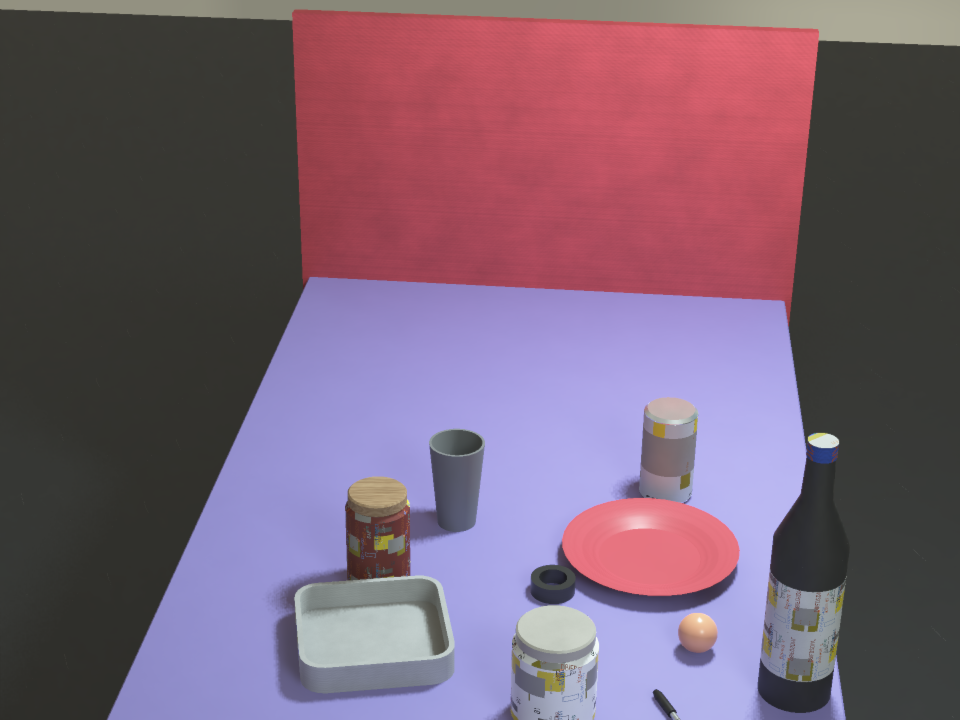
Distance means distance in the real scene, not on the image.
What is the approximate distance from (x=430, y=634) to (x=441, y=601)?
3.8 centimetres

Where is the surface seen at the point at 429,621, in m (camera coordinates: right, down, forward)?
(-0.056, 0.289, 1.877)

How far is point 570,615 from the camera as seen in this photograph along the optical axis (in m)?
1.711

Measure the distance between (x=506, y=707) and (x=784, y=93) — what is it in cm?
113.6

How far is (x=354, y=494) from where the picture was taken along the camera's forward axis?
188.8 centimetres

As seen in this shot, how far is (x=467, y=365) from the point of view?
243.6cm

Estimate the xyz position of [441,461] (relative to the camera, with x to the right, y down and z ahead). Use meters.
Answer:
(-0.045, 0.119, 1.996)

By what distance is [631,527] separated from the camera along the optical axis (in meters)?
2.049

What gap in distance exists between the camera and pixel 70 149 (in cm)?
507.0

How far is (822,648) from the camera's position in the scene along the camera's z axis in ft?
5.625

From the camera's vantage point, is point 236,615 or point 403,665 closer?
point 403,665

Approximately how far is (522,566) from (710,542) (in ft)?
0.744

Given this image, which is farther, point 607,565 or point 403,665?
point 607,565

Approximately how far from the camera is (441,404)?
7.647 ft

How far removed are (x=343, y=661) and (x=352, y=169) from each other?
101.3 centimetres

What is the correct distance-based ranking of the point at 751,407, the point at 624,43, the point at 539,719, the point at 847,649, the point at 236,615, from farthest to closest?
1. the point at 847,649
2. the point at 624,43
3. the point at 751,407
4. the point at 236,615
5. the point at 539,719

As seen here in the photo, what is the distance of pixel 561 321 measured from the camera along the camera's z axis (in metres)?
2.569
